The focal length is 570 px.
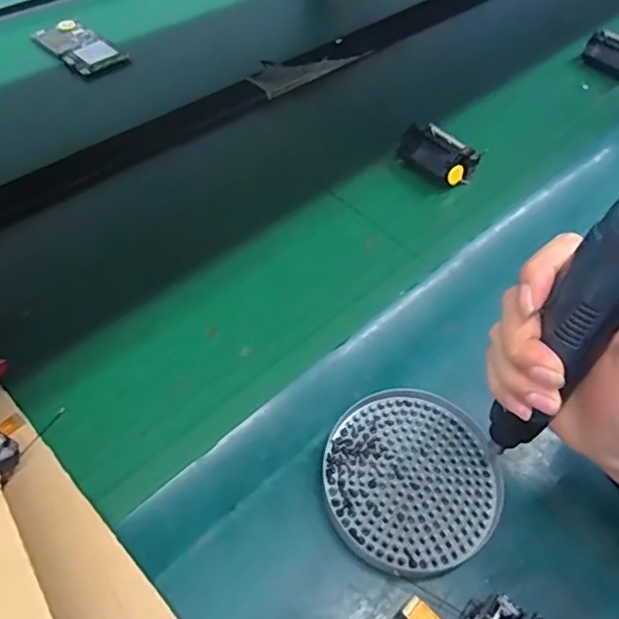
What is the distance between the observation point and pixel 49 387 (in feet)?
1.393

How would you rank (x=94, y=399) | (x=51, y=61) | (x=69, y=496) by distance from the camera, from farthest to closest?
(x=51, y=61) → (x=94, y=399) → (x=69, y=496)

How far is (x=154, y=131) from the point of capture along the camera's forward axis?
1.958 feet

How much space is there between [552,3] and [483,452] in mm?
877

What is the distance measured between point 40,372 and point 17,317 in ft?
0.199

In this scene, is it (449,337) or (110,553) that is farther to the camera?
(449,337)

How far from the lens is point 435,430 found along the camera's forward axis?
0.394m

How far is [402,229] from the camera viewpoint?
52.8 centimetres

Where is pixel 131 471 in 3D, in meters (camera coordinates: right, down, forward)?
(-0.117, 0.107, 0.391)

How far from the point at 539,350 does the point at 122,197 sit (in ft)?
1.470

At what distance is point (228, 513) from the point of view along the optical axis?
0.364 m

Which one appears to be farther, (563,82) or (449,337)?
(563,82)

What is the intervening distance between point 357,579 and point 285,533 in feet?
0.168

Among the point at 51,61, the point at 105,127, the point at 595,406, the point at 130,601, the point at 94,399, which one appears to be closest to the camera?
the point at 595,406

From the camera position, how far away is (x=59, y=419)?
0.408m

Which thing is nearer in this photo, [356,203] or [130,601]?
[130,601]

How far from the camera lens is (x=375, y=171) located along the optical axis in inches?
22.69

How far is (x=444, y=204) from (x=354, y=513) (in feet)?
1.031

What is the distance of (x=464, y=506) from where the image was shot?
1.200 feet

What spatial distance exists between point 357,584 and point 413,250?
28.2 centimetres

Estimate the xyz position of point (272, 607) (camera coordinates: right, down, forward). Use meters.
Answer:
(-0.020, 0.171, 0.339)

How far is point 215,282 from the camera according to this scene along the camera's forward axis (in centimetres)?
48.4

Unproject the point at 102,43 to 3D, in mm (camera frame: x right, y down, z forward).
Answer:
(-247, -319, 680)
